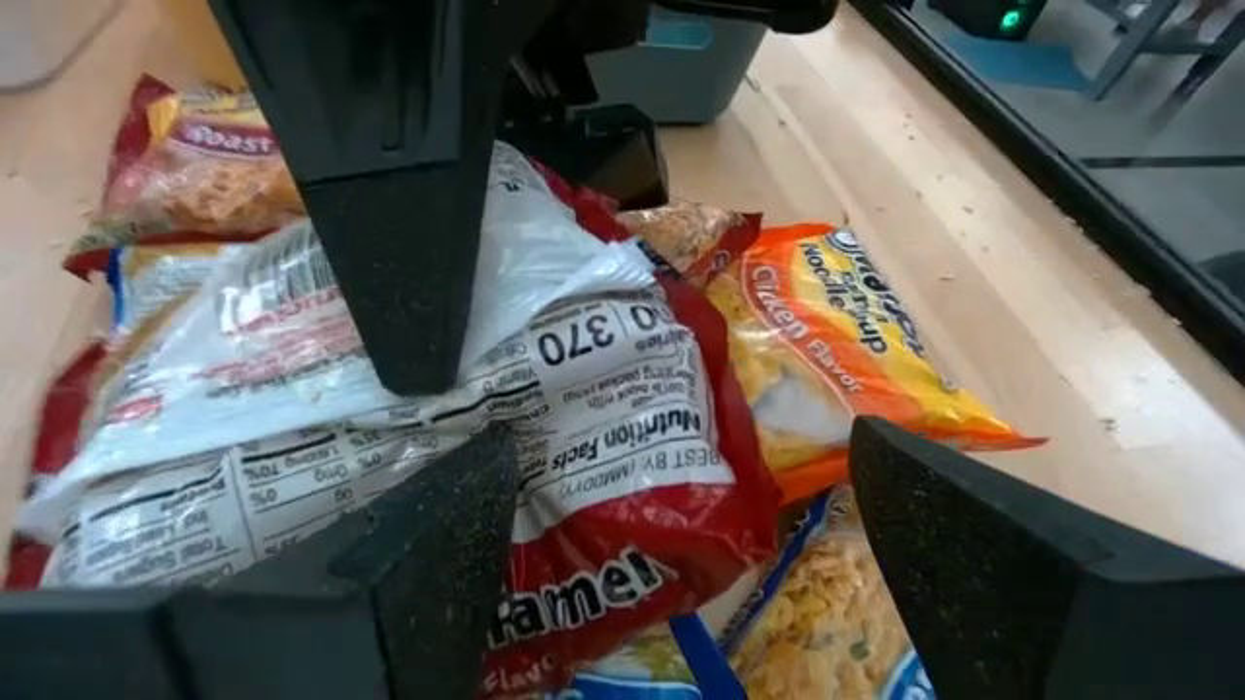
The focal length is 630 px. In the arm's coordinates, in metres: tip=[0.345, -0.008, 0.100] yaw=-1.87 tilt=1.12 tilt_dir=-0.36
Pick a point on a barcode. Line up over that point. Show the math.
Barcode: at (300, 261)
Spot straight below the gripper: (679, 462)
Offset right in the image ≈ -0.073 m
Offset up in the image ≈ 0.034 m
Image right, in the arm's axes = (cos(yaw), sin(yaw)) = (cos(-1.87), sin(-1.87)) = (-0.295, -0.956)
Image up, in the arm's axes = (-sin(yaw), cos(yaw)) = (0.956, -0.295)
Move = offset right × image right + offset up × image up = -0.073 × (-0.295, -0.956) + 0.034 × (0.956, -0.295) = (0.054, 0.060) m
New position = tip + move = (0.345, -0.008) + (0.054, 0.060) = (0.399, 0.052) m
Distance to move = √(0.054² + 0.060²) = 0.081 m
Already lined up (within 0.02 m)? 0.081 ≥ 0.02, so no
